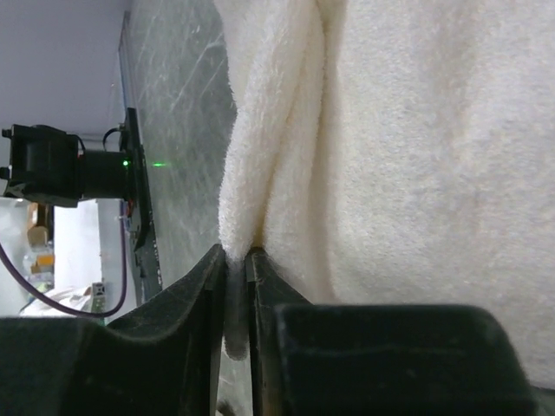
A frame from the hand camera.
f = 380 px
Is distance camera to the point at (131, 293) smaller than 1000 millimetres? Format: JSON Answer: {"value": true}
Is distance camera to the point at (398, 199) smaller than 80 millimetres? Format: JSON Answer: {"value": false}
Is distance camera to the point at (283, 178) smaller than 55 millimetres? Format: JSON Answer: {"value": false}
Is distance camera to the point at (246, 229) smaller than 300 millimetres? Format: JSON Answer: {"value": true}
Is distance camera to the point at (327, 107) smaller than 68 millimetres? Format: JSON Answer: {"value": false}
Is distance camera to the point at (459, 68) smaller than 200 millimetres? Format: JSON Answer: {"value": true}
